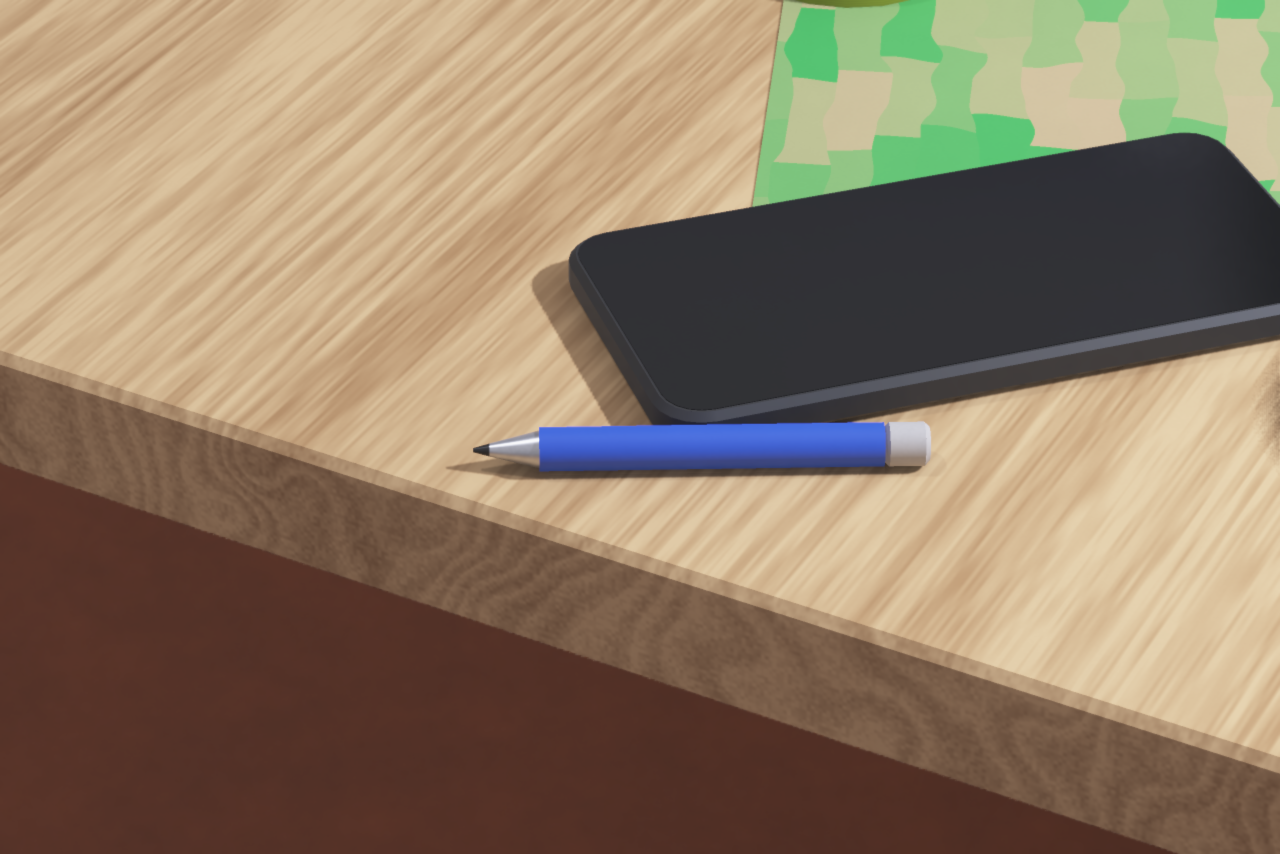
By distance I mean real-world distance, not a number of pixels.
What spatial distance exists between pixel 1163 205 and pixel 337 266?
0.18 metres

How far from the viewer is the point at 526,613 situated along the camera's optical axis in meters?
0.77

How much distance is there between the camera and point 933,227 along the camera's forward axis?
0.83m

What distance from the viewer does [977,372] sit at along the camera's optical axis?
786 millimetres

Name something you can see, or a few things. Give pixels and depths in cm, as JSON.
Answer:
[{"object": "phone", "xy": [937, 284], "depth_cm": 81.0}]

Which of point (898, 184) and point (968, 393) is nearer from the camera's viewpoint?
point (968, 393)

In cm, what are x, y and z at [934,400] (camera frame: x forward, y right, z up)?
(78.7, 5.9, 0.5)

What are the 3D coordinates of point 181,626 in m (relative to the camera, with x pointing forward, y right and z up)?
(1.985, -0.232, -0.101)

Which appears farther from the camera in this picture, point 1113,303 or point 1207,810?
point 1113,303

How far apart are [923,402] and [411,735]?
115.0 centimetres

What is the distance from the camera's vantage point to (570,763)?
1896 mm

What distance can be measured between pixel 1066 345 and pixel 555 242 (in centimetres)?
11.7

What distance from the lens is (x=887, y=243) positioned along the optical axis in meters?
0.82

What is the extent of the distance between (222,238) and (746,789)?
3.511ft

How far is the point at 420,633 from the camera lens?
77.98 inches

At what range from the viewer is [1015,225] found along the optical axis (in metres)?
0.83

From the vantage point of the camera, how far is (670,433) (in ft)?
2.51

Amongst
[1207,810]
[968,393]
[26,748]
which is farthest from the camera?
[26,748]
